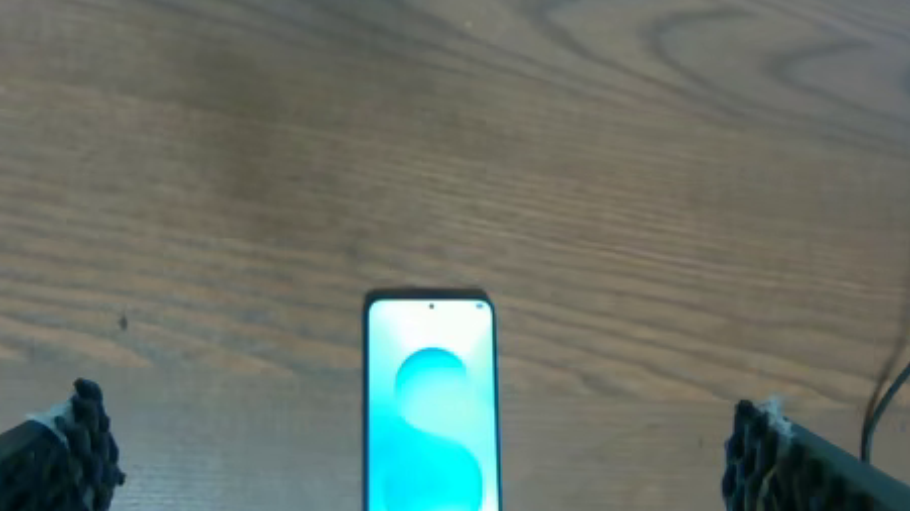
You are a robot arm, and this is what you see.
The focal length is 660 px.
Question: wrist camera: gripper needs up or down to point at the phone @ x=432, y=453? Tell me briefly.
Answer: Camera frame says down.

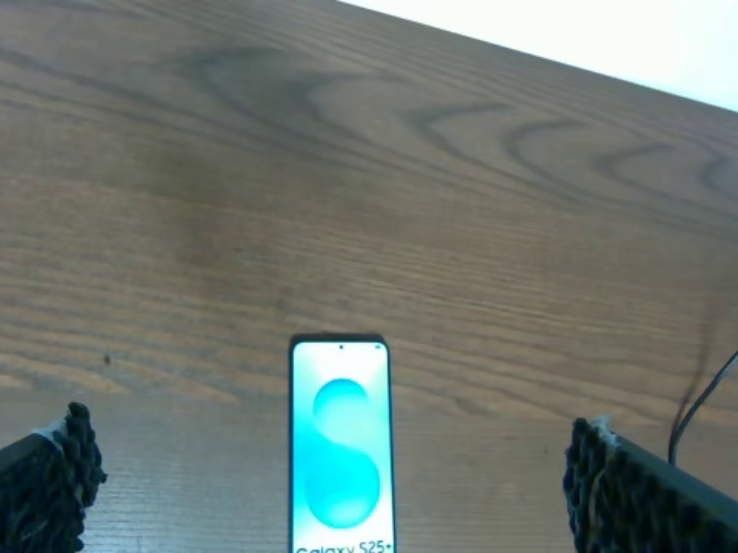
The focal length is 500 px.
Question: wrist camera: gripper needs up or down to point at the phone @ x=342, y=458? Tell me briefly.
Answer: Camera frame says down.

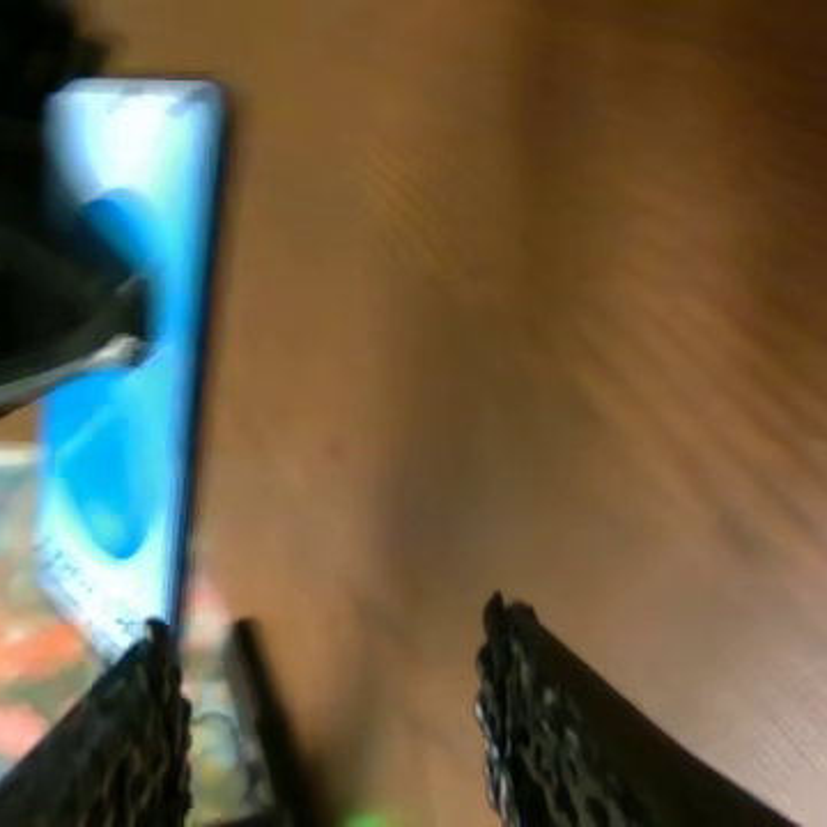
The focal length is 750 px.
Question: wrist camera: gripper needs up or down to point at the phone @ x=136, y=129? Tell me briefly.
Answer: Camera frame says up.

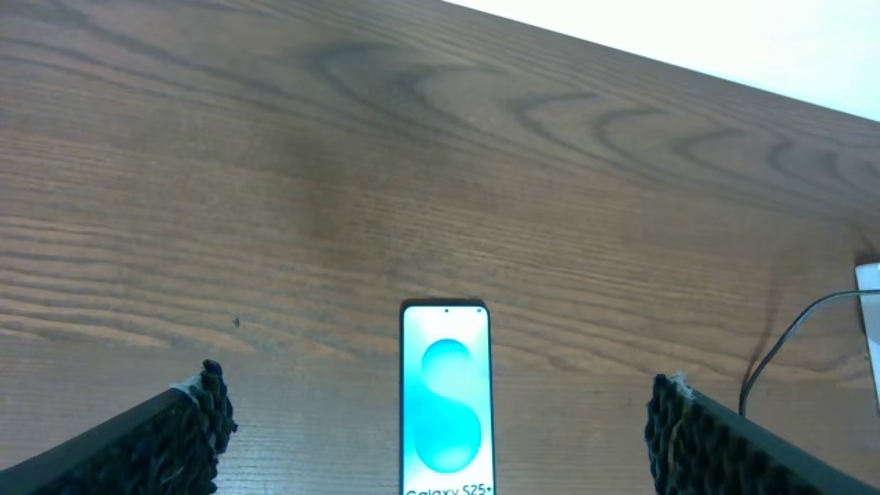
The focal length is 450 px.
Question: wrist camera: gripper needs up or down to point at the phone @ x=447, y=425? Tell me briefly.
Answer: Camera frame says down.

